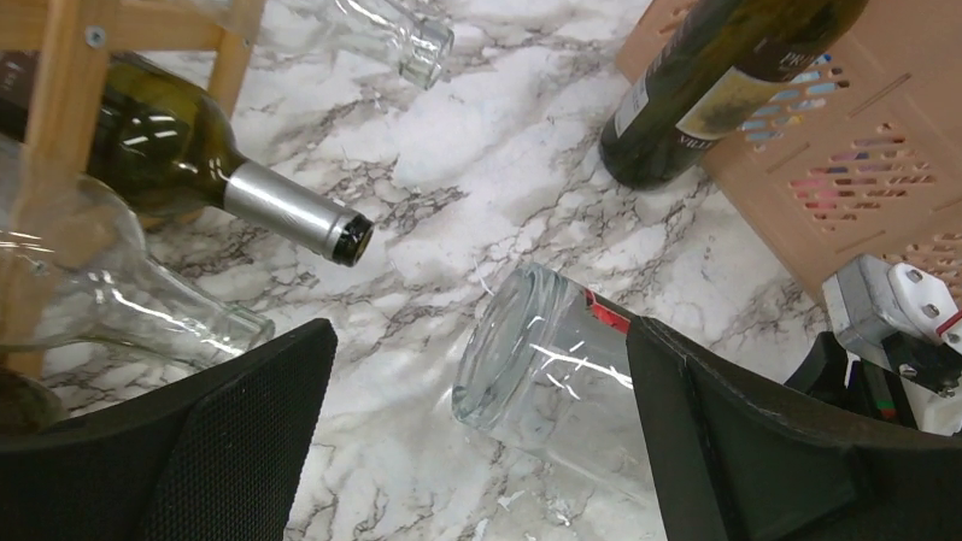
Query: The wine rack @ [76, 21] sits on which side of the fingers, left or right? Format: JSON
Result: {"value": "left"}
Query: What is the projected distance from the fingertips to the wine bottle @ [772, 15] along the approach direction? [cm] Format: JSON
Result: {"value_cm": 18.9}
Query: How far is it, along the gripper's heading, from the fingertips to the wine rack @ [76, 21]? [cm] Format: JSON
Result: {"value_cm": 10.1}
